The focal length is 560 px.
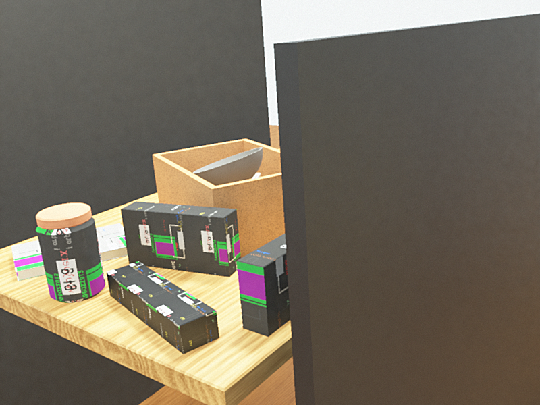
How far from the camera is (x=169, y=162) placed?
3.269 feet

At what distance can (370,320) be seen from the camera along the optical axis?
53.8cm

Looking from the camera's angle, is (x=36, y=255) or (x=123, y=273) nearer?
(x=123, y=273)

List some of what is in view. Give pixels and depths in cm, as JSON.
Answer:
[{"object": "bowl", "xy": [233, 168], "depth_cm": 90.4}, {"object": "box", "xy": [164, 306], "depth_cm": 65.2}, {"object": "jar", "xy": [70, 252], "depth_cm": 73.2}]

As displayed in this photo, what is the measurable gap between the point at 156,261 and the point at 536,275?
2.718ft

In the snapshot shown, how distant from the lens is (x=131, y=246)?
0.86 m

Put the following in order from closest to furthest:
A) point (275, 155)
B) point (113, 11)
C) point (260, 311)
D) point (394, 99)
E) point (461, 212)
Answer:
1. point (394, 99)
2. point (260, 311)
3. point (461, 212)
4. point (275, 155)
5. point (113, 11)

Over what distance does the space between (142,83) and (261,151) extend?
30.35 inches

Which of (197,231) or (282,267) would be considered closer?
(282,267)

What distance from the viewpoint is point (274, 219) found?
34.56 inches

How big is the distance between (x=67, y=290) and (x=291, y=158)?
0.47m

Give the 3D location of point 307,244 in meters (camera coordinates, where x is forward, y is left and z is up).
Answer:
(0.425, -0.029, -0.032)

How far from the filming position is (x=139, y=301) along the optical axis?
2.250 ft

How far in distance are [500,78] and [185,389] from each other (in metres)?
0.59

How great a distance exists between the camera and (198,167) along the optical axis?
1110 millimetres

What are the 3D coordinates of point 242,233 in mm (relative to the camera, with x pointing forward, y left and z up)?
(857, 42, -48)

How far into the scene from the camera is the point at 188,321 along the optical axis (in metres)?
0.61

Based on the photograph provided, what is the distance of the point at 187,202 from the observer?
0.93m
